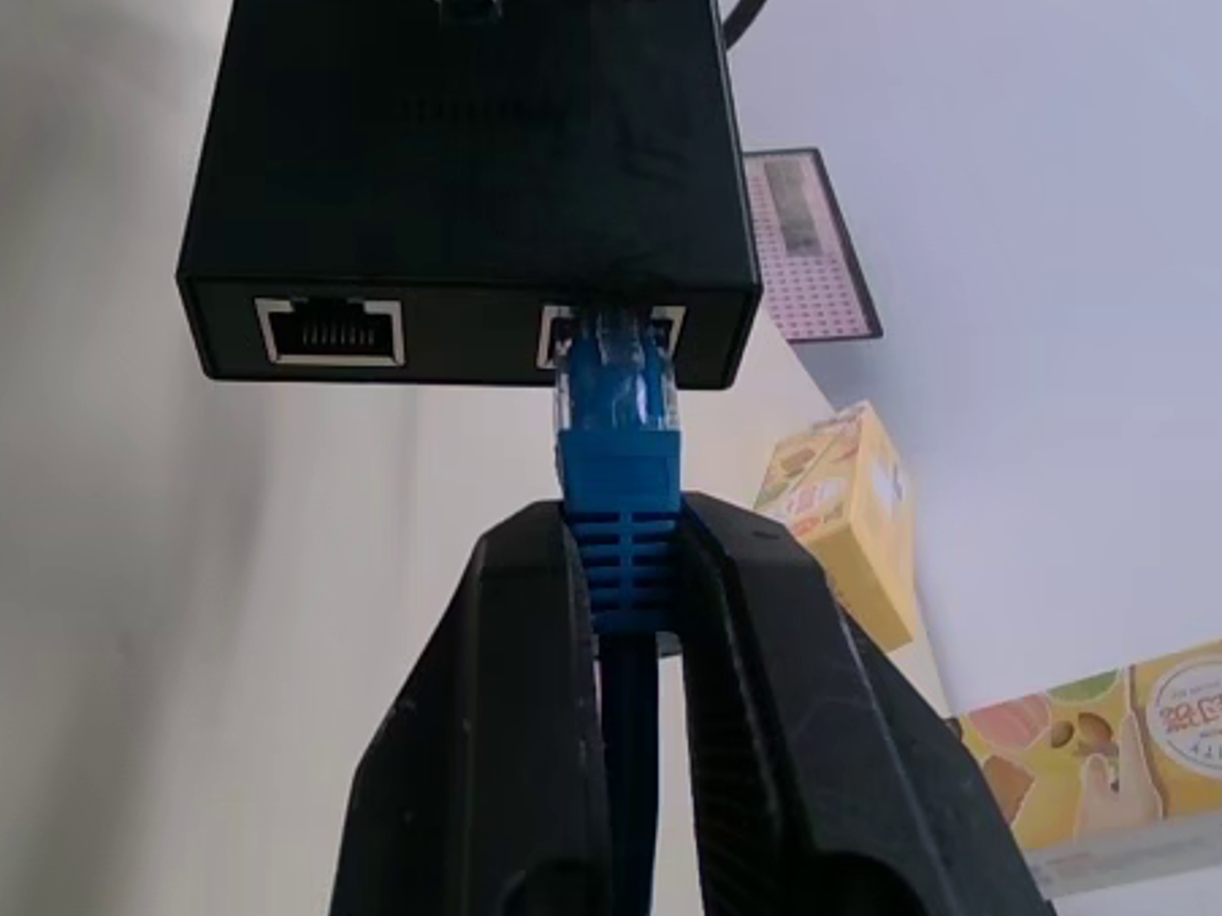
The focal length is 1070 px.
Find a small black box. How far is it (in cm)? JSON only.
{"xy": [421, 185], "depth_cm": 12.3}
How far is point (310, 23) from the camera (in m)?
0.14
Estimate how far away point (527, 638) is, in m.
0.07
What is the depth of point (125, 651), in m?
0.19
